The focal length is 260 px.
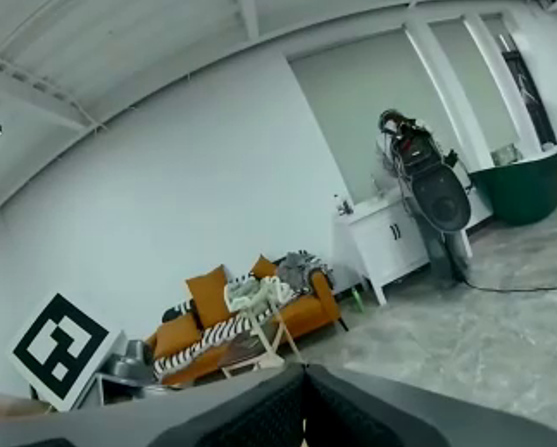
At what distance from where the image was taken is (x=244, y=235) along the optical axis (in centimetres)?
247.9

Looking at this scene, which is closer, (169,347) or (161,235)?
(169,347)

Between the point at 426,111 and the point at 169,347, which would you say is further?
the point at 426,111

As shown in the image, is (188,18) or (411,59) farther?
(411,59)

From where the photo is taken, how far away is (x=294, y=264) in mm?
2254

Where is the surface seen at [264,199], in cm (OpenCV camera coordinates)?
(-13.3, -23.1, 247.7)

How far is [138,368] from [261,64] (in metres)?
2.907

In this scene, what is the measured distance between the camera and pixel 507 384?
72.0cm

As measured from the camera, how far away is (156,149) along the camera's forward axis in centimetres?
250.6

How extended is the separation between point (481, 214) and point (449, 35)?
7.750ft

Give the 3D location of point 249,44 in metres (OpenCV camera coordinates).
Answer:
(-0.320, -1.779, 2.322)

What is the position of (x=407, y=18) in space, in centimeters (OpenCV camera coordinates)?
(148.4, -251.5, 245.9)

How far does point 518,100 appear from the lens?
238.5 cm

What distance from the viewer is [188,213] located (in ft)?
8.179

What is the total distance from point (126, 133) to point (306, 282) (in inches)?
92.88

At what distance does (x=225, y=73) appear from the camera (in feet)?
8.183

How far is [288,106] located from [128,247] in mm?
2152

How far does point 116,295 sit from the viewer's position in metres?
2.492

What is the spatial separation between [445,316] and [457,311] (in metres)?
0.089

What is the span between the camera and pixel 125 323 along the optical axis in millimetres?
2488

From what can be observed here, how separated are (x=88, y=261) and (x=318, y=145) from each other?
2693 millimetres
